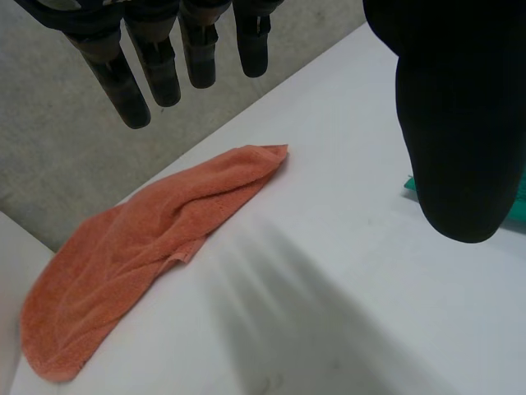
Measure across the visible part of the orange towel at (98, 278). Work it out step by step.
Actual span ~ 33.7 cm
Edge pixels: (24, 354), (226, 151)
Span in the image = sqrt((226 - 24)**2 + (354 - 151)**2) = 286 px
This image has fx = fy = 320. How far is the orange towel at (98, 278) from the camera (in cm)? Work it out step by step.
Distance = focal length * actual span / span in the image = 320 * 33.7 / 286 = 37.7 cm
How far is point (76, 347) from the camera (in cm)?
32.5
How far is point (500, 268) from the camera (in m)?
0.196
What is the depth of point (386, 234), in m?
0.260
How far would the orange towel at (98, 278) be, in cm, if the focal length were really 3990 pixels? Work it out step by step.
Distance = focal length * actual span / span in the image = 3990 * 33.7 / 286 = 470.2 cm
